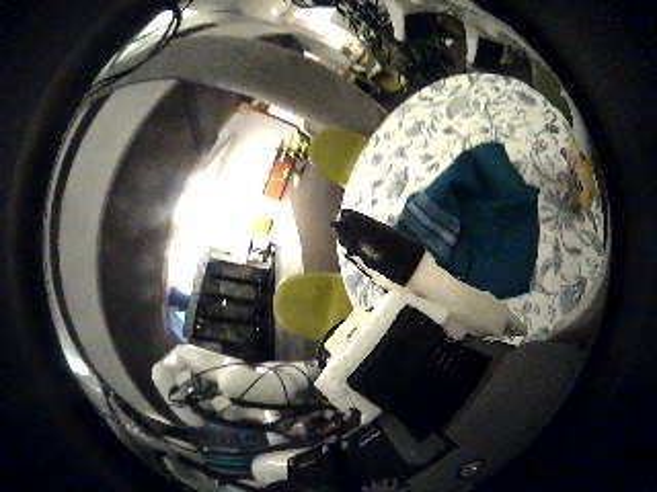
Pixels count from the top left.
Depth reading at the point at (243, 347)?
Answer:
2.630 metres
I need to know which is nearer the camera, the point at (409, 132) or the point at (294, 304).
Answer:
the point at (409, 132)
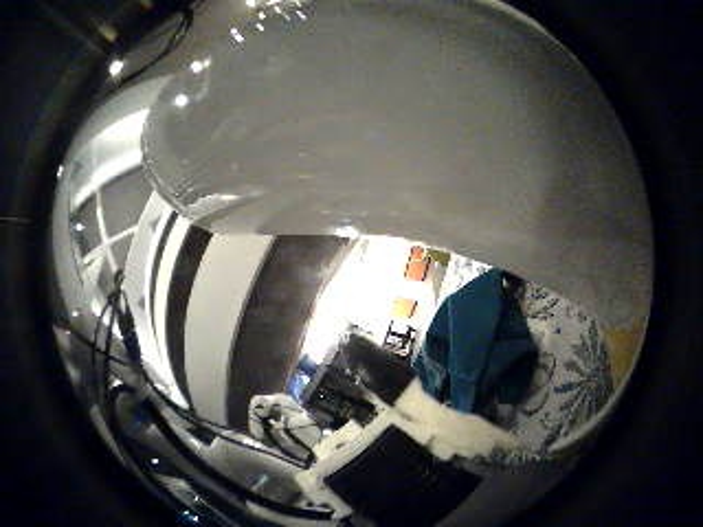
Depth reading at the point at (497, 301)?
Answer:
0.151 metres
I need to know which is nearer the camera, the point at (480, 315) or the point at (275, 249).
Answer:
the point at (480, 315)
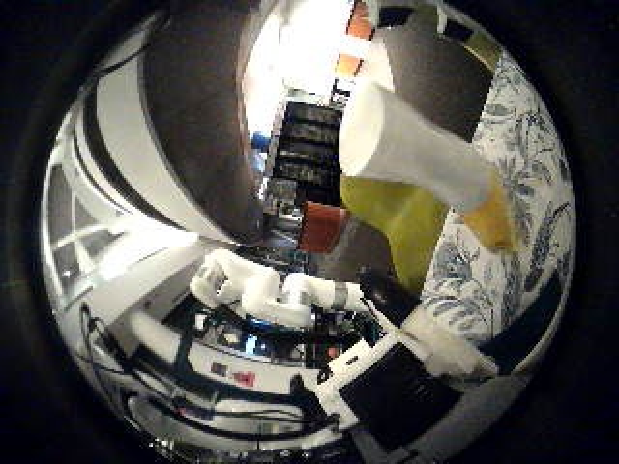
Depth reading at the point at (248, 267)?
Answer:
0.414 metres
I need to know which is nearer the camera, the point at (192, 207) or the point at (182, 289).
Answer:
the point at (192, 207)
